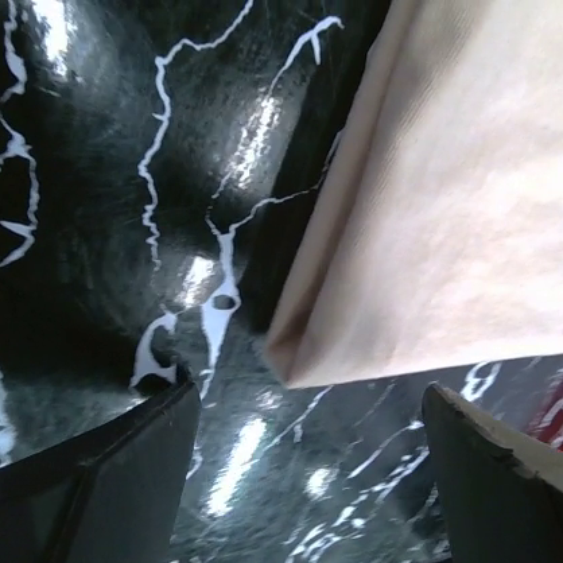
In the photo, the tan cloth at 535,174 is found to the right of the gripper.
Moving straight along its axis, the tool tip reaches the level of the tan cloth at 535,174 after 55 millimetres.
